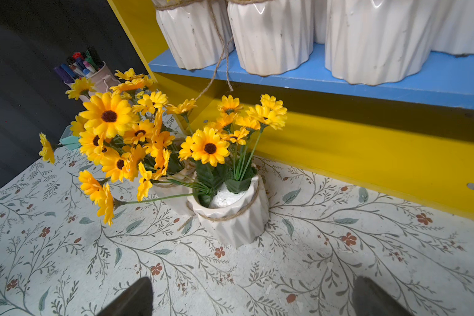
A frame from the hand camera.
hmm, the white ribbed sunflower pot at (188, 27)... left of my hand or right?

Left for the white ribbed sunflower pot at (188, 27).

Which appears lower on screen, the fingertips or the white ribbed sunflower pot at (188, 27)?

In the photo, the fingertips appear lower than the white ribbed sunflower pot at (188, 27).

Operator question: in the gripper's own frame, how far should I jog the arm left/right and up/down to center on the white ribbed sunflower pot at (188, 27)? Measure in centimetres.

The gripper should go 8 cm left and 12 cm up.

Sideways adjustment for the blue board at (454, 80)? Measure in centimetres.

From here, 16 cm right.

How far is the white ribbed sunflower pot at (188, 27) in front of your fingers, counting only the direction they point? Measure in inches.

Close to 9 in.

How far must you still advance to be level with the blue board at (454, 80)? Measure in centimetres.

Roughly 12 cm.

